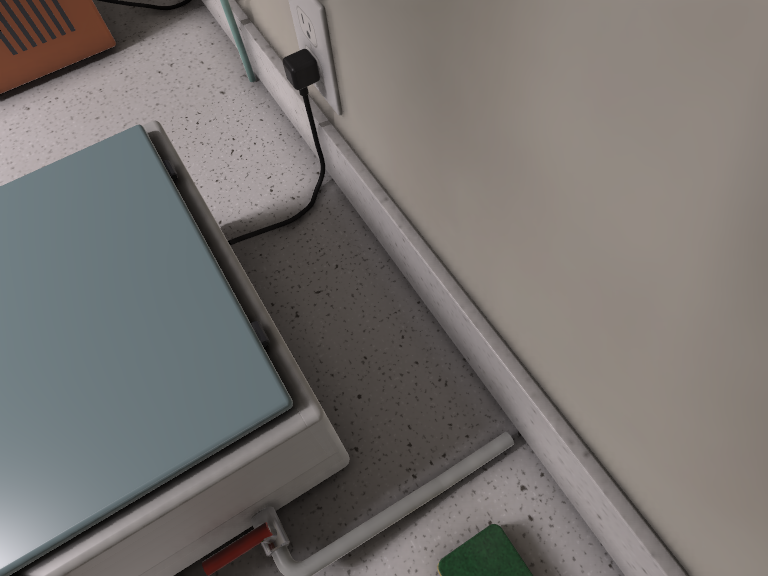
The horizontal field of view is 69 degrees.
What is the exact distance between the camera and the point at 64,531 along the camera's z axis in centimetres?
34.2

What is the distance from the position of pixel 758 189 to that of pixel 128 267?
0.406 meters

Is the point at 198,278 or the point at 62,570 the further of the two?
the point at 198,278

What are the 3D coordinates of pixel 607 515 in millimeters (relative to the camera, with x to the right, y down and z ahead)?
(180, 183, 447)

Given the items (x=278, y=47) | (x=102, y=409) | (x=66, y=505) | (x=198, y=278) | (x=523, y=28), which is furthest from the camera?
(x=278, y=47)

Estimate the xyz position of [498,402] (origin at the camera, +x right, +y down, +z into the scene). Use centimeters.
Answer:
(11.5, 11.5, 55.8)

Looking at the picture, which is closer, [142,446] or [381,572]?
[142,446]

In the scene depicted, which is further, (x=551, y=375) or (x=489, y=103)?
(x=551, y=375)

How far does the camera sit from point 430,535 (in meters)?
0.508

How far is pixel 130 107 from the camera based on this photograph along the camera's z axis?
797 millimetres

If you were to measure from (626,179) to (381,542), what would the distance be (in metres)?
0.396

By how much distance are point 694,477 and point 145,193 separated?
452 millimetres

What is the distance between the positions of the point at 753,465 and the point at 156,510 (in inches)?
13.63

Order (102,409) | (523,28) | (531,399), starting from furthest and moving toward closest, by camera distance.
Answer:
1. (531,399)
2. (102,409)
3. (523,28)

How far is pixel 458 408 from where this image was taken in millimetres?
562

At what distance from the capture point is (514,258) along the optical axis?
0.400 m

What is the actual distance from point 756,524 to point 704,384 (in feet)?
0.300

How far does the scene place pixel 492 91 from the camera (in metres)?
0.317

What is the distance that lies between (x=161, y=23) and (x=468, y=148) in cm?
72.9

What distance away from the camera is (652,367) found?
314 mm

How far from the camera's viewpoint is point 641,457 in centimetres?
38.0

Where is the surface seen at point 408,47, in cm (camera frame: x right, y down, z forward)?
(1.7, -16.5, 38.1)

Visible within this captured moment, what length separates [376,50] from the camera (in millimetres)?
431
